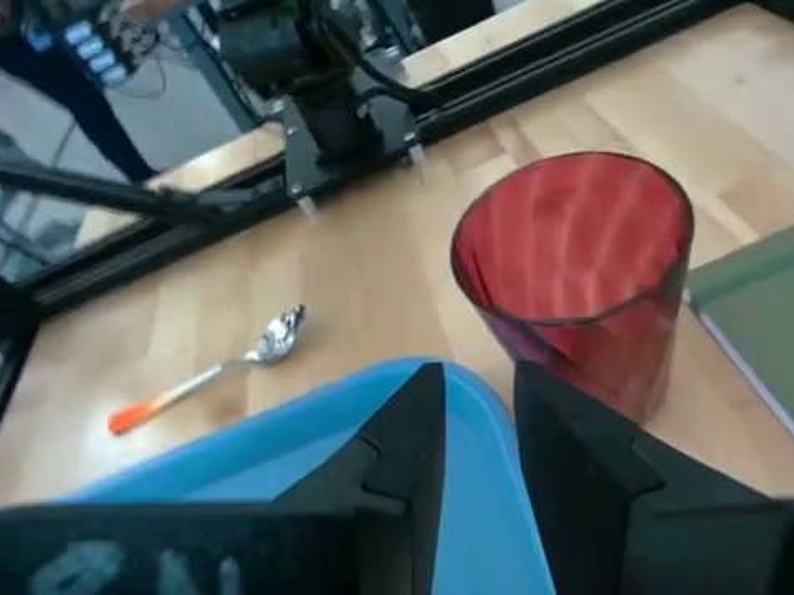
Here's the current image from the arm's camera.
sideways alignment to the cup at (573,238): 0.051 meters right
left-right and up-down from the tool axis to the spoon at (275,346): 0.121 meters left; 0.102 meters down
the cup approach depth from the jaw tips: 0.146 meters
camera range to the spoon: 0.363 meters
